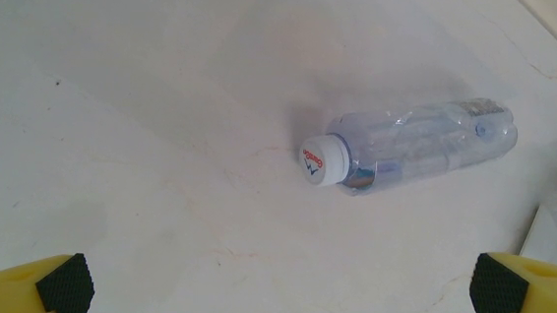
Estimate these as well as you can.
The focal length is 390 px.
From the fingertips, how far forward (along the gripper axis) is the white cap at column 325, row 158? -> Close to 13.3 cm.
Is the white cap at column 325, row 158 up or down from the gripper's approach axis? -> It's down in the gripper's frame.
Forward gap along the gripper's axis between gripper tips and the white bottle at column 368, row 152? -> 14.1 cm along the approach axis.
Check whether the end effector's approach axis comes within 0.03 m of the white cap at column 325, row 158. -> no
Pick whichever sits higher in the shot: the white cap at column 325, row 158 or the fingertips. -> The white cap at column 325, row 158 is higher in the shot.
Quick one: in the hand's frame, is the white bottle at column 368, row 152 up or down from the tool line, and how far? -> It's 4.4 cm down in the gripper's frame.
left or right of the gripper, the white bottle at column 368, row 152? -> It's right for the white bottle at column 368, row 152.
